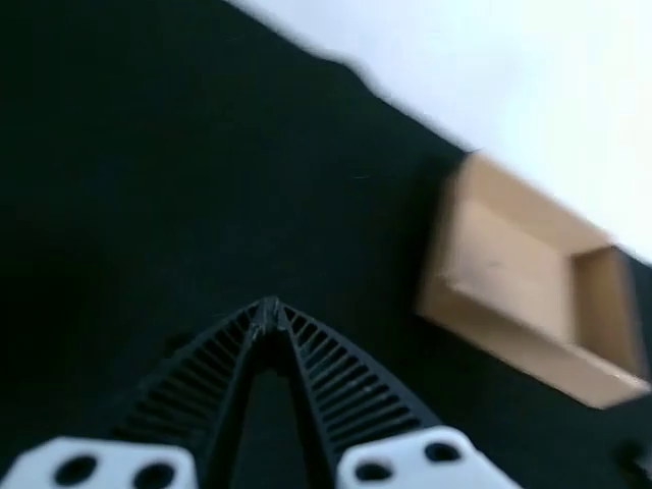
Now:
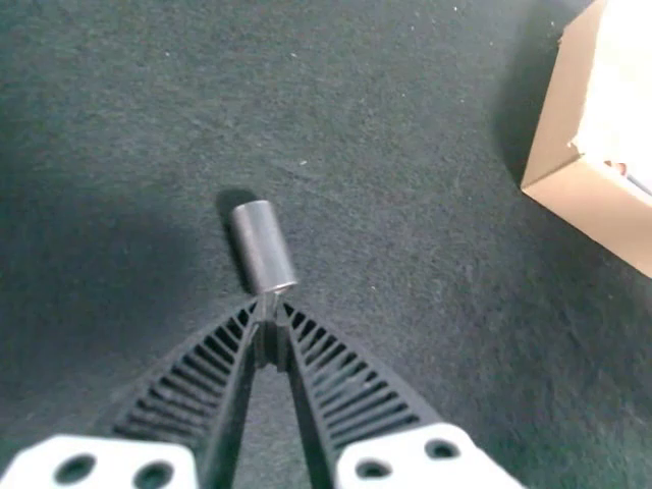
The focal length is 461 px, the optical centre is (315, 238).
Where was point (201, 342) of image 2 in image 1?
on the gripper
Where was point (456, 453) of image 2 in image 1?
on the gripper
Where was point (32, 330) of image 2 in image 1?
hidden
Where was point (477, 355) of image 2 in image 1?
hidden
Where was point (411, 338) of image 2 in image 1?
hidden
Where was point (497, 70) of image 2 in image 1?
[392, 223]
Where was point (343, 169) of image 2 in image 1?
hidden
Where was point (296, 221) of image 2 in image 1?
hidden
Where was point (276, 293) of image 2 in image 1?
hidden
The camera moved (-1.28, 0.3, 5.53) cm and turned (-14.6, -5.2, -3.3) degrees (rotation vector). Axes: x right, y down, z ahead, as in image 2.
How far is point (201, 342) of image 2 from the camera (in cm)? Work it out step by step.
Same point in image 1: it moves with the camera, so can't triangulate
Depth by eye ≈ 10.4 cm
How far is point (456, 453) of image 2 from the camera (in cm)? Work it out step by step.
Same point in image 1: it moves with the camera, so can't triangulate
Depth by eye ≈ 7.9 cm
